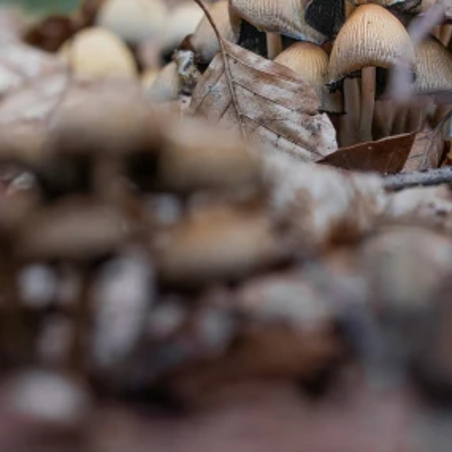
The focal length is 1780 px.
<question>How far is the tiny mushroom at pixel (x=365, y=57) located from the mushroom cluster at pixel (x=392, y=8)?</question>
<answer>2.7 centimetres</answer>
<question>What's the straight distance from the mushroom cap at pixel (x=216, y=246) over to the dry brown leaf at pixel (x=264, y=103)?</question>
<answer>12.8 centimetres</answer>
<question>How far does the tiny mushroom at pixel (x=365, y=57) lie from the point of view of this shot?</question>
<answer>40.8 centimetres</answer>
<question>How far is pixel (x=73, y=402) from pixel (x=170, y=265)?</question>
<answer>2.7 centimetres</answer>
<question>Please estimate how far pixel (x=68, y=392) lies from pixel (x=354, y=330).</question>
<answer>4.7 centimetres</answer>
